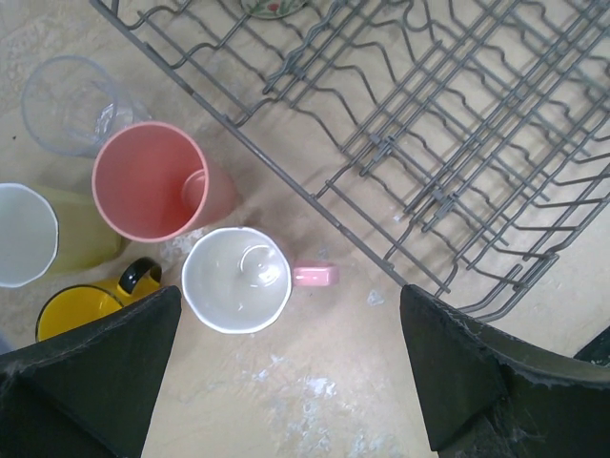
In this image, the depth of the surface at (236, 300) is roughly 14.3 in.
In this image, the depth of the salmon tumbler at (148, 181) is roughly 13.0 in.
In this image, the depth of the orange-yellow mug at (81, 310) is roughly 14.3 in.
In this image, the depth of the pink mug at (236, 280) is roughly 15.5 in.
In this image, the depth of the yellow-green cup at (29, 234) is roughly 12.3 in.
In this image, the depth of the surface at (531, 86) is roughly 14.6 in.
